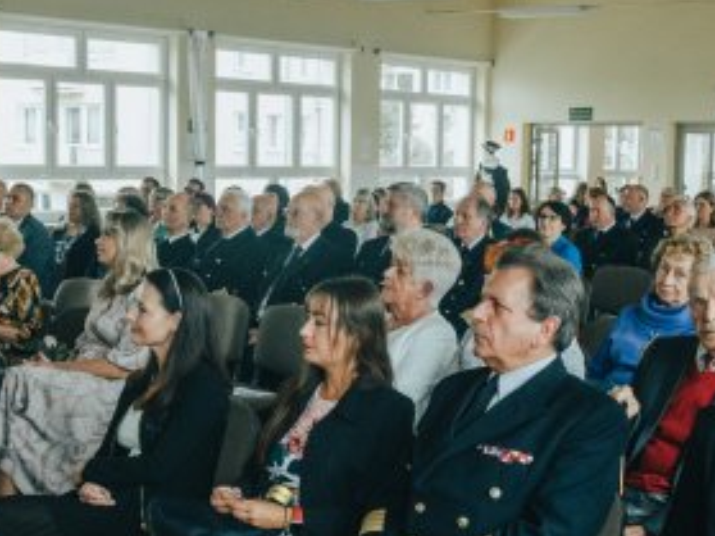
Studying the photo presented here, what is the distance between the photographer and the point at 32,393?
13.0 ft

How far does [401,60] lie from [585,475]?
48.0ft

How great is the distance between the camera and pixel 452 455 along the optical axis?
8.78 feet

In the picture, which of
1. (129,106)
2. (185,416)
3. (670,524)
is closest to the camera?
(670,524)

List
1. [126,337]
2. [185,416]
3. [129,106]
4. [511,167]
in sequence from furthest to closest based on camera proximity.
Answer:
[511,167], [129,106], [126,337], [185,416]

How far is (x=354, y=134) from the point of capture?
16285 millimetres

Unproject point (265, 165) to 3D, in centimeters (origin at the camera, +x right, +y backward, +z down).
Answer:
(-118, -1548, -131)

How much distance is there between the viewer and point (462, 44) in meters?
17.5

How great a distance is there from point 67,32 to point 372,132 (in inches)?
188

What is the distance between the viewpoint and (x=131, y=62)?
14.0 m

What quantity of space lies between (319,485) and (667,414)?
109 cm

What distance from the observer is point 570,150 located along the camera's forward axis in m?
17.6

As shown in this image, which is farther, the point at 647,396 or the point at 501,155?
the point at 501,155

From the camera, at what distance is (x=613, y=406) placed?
2.63 meters

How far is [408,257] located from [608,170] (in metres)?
13.6

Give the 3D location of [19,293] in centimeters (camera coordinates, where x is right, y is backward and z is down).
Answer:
(-156, -555, 12)

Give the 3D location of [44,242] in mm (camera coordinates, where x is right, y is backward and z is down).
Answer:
(-2155, -8295, -176)

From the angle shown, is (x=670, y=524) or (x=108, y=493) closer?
(x=670, y=524)

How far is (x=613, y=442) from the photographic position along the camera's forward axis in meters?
2.62

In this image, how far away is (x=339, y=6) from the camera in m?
15.7

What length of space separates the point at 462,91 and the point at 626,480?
1496 cm

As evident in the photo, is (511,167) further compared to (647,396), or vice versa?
(511,167)

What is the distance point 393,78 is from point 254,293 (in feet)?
31.5
